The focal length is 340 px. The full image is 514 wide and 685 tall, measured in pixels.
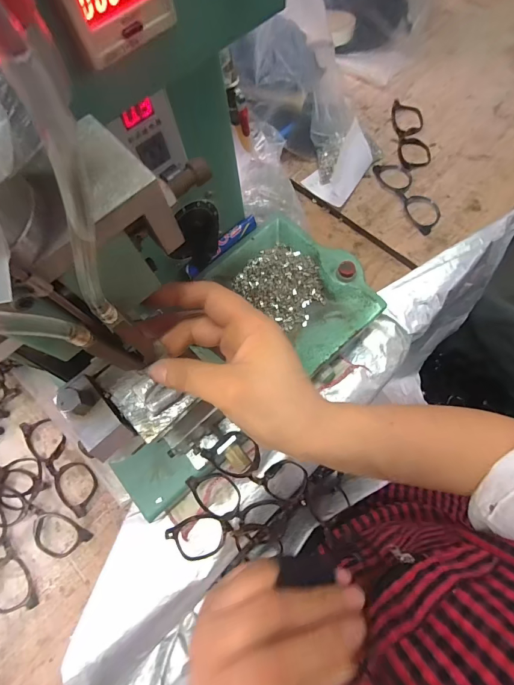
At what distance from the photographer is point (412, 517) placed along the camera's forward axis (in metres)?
0.407

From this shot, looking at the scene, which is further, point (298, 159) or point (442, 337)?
point (442, 337)

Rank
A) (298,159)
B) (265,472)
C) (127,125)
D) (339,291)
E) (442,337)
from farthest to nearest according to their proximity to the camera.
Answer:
(442,337) → (298,159) → (339,291) → (265,472) → (127,125)

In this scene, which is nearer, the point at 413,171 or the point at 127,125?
the point at 127,125

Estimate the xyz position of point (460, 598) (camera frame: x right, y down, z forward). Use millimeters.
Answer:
(134, 168, 221)

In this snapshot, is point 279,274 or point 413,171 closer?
point 279,274

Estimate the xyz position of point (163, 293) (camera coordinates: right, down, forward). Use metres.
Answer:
(-0.062, -0.033, 0.224)

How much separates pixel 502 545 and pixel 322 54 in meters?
0.729

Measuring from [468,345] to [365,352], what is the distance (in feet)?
4.858

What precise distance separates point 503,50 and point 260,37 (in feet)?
2.647

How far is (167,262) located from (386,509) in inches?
16.09

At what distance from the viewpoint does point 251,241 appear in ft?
1.537

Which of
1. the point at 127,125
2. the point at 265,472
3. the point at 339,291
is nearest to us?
the point at 127,125

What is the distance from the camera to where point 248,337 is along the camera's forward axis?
220mm

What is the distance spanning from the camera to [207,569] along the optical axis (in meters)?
0.397

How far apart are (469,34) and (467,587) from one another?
1152 millimetres

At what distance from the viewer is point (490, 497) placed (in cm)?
25.7

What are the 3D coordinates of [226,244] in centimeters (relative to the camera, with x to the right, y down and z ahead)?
(-4.1, -13.3, 45.6)

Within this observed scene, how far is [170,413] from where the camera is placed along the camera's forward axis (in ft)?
0.905

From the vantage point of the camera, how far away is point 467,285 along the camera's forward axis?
2.041 feet

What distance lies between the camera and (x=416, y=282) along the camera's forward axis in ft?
1.614

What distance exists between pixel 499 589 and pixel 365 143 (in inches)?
24.32

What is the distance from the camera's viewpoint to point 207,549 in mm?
411
